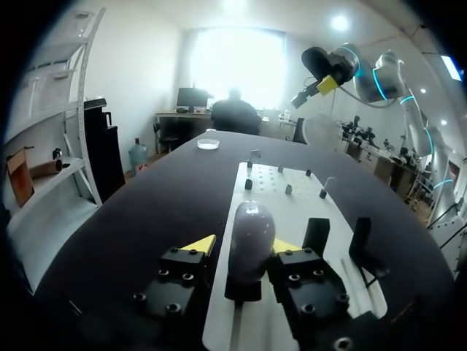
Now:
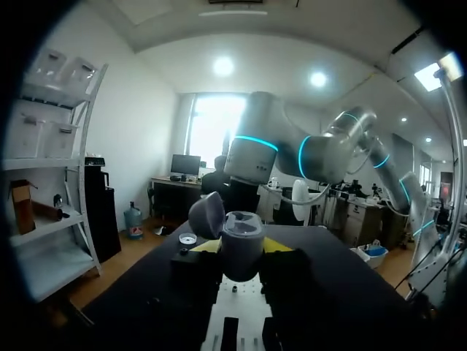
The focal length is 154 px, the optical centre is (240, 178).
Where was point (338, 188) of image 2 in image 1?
[352, 132]
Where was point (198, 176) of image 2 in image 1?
[206, 107]
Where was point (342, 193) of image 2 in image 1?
[355, 138]
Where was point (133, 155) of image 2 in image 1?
[136, 92]
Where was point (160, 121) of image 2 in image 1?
[164, 57]
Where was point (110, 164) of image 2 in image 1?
[112, 105]
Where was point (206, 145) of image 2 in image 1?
[214, 80]
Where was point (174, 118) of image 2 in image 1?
[179, 53]
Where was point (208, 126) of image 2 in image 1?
[216, 59]
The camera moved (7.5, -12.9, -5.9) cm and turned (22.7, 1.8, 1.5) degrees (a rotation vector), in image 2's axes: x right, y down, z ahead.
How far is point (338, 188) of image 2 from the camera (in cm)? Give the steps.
Same point in image 1: (352, 132)
Lens distortion: too large to triangulate
Estimated depth ≈ 190.3 cm
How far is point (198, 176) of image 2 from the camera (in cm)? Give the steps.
Same point in image 1: (206, 107)
Lens distortion: too large to triangulate
Estimated depth ≈ 254.3 cm
